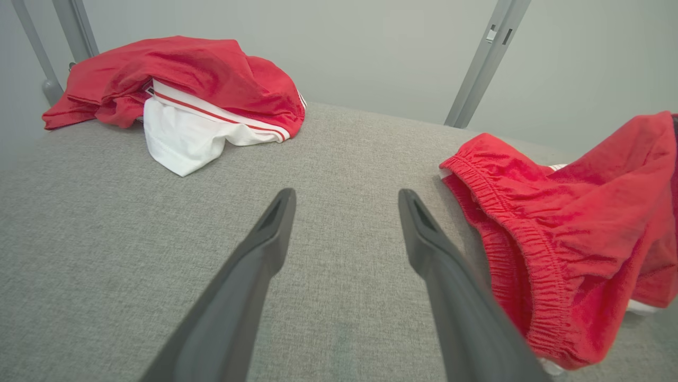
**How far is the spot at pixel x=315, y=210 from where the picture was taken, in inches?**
8.8 in

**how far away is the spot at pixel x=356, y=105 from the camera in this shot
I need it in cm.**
71.5 cm

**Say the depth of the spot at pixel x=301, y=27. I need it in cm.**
60.5 cm

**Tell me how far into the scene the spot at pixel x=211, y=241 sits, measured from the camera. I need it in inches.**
7.4 in

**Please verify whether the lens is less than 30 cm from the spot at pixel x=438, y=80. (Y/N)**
N

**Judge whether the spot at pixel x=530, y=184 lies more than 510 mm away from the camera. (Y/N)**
N

